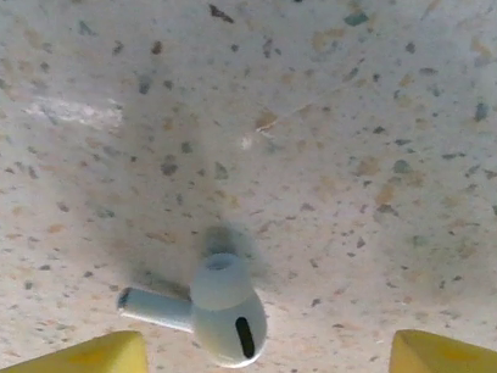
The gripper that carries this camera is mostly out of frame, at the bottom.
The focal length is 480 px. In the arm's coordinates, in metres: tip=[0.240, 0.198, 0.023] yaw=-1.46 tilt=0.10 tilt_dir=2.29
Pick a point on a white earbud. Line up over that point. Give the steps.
White earbud: at (225, 318)
Spot straight below the gripper: (270, 331)
Offset right in the image ≈ -0.009 m
Offset up in the image ≈ 0.005 m
Image right, in the arm's axes = (cos(yaw), sin(yaw)) = (cos(-1.46), sin(-1.46)) = (0.111, -0.994)
Image up, in the arm's axes = (-sin(yaw), cos(yaw)) = (0.994, 0.111)
Move = offset right * image right + offset up * image up = -0.009 * (0.111, -0.994) + 0.005 * (0.994, 0.111) = (0.004, 0.010) m
Target = tip + move = (0.240, 0.198) + (0.004, 0.010) = (0.244, 0.208) m
Length of the move = sqrt(0.004^2 + 0.010^2) = 0.011 m
Already lined up (within 0.02 m)? 0.011 < 0.02, so yes
